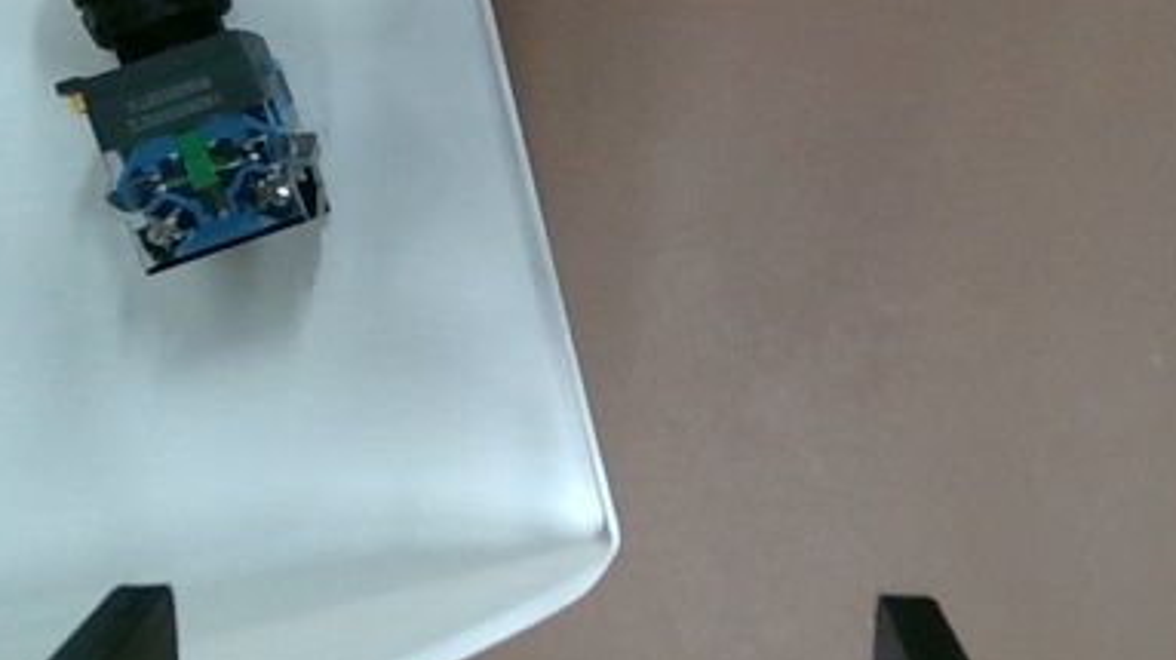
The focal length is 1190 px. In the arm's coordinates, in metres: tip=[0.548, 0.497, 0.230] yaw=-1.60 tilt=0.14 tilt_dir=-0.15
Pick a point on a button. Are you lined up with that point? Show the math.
Button: at (167, 84)
Where the gripper would land: (555, 474)
Error right in the image ≈ -0.073 m
Error up in the image ≈ 0.083 m
Image right, in the arm's axes = (cos(yaw), sin(yaw)) = (cos(-1.60), sin(-1.60)) = (-0.029, -1.000)
Image up, in the arm's axes = (-sin(yaw), cos(yaw)) = (1.000, -0.029)
Move = error right * image right + error up * image up = -0.073 * (-0.029, -1.000) + 0.083 * (1.000, -0.029) = (0.085, 0.071) m
New position = tip + move = (0.548, 0.497) + (0.085, 0.071) = (0.633, 0.568) m
Distance to move = sqrt(0.085^2 + 0.071^2) = 0.111 m
Lined up (within 0.02 m)? 0.111 >= 0.02, so no
